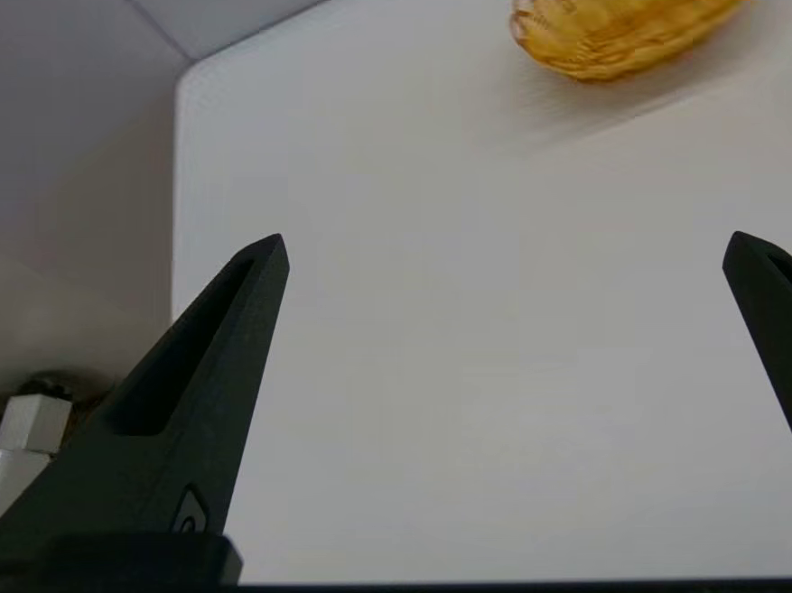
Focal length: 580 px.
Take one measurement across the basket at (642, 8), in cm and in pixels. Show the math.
Actual size ~ 14.1 cm
Edges: (511, 12), (733, 12)
Size in the image = 733 - 511 = 222 px
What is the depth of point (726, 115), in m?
0.371
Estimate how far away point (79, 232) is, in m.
0.763
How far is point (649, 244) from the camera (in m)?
0.354
